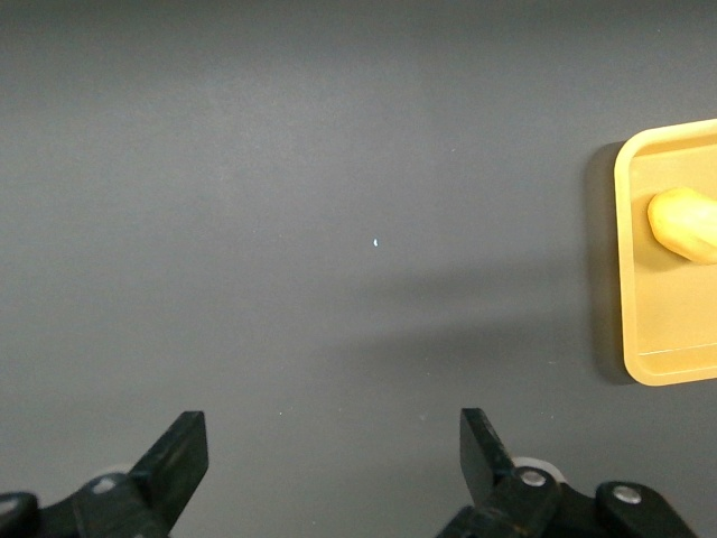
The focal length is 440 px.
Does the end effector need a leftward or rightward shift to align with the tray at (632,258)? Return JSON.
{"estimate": "right"}
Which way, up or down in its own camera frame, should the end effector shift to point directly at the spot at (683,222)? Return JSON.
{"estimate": "up"}
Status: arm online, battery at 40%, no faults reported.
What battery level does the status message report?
40%
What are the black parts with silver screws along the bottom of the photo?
They are the fingers of a gripper.
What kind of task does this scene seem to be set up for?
It looks like a pick-and-place task involving a yellow object and a shallow container.
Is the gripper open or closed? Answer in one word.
Open
